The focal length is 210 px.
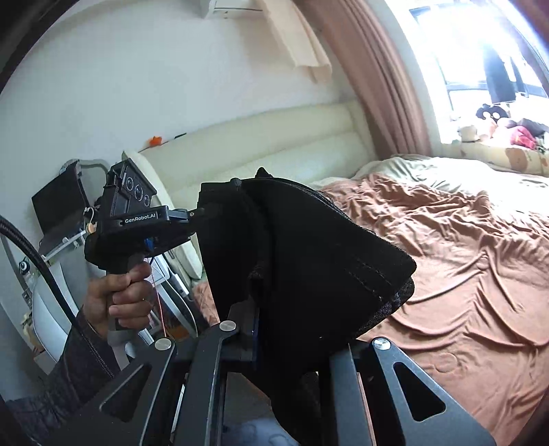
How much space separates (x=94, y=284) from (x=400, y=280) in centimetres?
26.0

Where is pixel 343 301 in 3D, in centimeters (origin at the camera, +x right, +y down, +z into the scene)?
(2.6, 2.5, 7.5)

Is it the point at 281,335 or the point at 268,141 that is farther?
the point at 268,141

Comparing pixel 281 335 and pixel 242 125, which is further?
pixel 242 125

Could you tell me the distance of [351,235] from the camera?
0.268 ft

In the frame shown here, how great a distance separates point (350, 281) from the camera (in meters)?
0.076

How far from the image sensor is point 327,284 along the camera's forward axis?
8.2 centimetres

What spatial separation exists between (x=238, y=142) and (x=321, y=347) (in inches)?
44.59

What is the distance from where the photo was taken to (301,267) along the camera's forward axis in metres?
0.091

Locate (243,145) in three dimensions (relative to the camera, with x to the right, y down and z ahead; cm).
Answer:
(-15.8, -45.9, 107.5)

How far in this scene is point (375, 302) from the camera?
0.068 meters

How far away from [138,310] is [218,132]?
3.343 feet

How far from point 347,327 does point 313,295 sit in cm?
1.9

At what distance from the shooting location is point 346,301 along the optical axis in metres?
0.075

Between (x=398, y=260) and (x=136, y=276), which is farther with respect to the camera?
(x=136, y=276)

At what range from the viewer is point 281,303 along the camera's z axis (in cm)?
9.3

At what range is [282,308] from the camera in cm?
9.1
